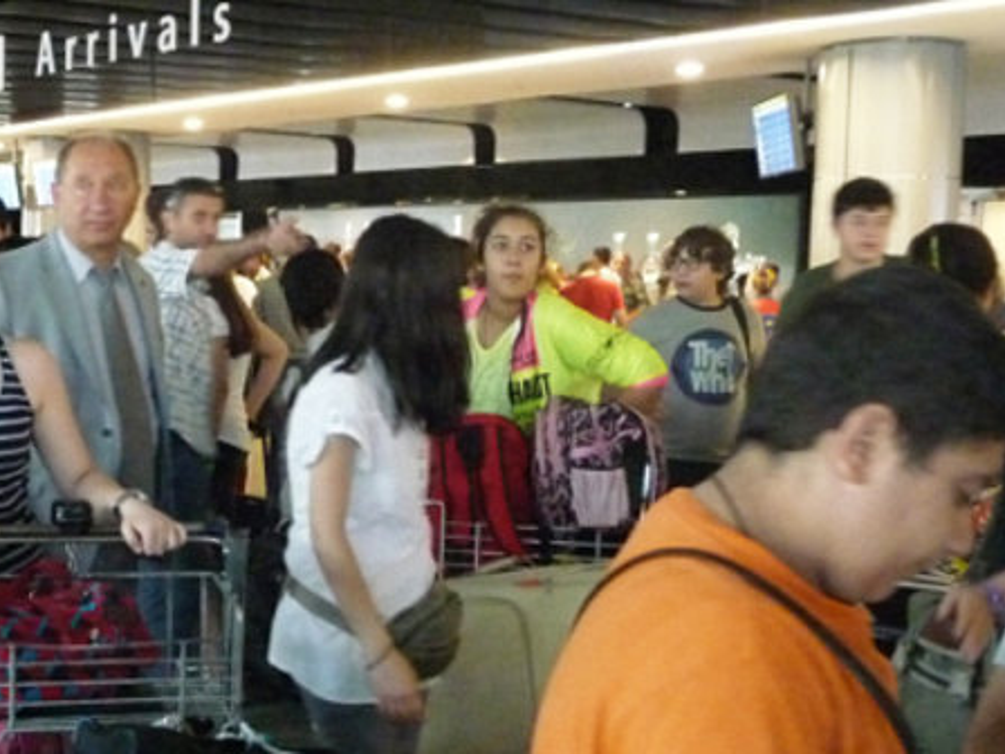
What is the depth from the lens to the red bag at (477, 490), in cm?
419.1
